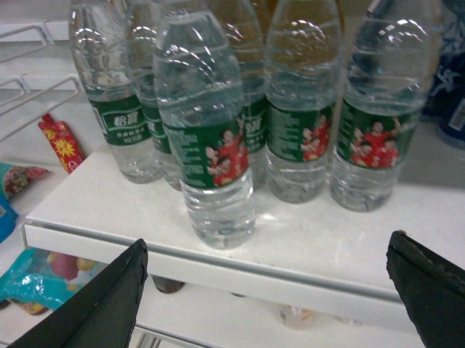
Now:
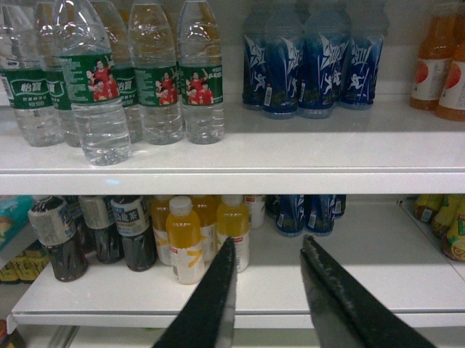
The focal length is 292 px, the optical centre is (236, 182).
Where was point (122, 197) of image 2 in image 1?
hidden
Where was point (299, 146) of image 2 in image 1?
out of view
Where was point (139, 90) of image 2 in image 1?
[272, 135]
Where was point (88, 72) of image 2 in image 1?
[208, 149]
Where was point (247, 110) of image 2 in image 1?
hidden
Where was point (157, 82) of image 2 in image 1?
[306, 130]
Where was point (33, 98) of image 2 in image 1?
[129, 132]
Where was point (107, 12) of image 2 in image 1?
[235, 13]
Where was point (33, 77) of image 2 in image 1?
[128, 107]
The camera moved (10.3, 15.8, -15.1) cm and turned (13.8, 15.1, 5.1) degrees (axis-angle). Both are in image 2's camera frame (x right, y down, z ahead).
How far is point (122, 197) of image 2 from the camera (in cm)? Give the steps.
Same point in image 1: hidden, so can't triangulate
Depth ≈ 54.5 cm
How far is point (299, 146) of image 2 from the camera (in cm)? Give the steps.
Same point in image 1: out of view, so can't triangulate
Depth ≈ 45.6 cm
